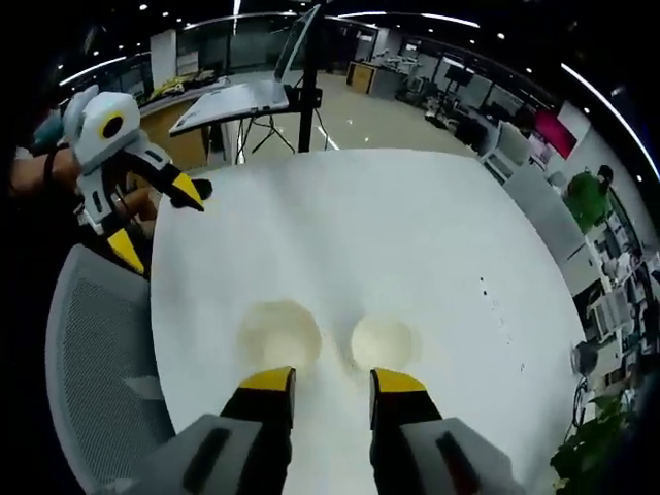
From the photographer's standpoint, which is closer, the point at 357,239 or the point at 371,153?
the point at 357,239

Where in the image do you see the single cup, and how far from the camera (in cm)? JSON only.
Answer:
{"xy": [384, 342], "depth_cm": 21.6}

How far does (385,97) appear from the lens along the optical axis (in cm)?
347.9

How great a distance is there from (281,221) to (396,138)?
2.667 meters

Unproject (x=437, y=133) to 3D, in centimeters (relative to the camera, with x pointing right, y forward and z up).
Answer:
(184.7, 291.0, 226.7)

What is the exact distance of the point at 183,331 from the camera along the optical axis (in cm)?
25.5

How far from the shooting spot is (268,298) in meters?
0.306

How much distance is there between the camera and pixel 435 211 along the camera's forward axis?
47.4cm

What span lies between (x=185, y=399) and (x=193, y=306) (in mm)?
143

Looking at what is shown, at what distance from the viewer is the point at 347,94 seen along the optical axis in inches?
128.94

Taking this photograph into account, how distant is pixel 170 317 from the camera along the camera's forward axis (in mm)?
261

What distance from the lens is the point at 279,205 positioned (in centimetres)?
40.5

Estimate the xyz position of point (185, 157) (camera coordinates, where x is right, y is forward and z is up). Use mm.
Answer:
(-1212, 1341, 895)

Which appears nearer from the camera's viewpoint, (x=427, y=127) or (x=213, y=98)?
(x=213, y=98)

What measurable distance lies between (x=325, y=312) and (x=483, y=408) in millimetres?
342

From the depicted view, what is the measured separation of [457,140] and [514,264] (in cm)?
384.8

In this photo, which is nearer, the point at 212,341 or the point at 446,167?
the point at 212,341

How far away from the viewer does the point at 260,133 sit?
1.955 meters
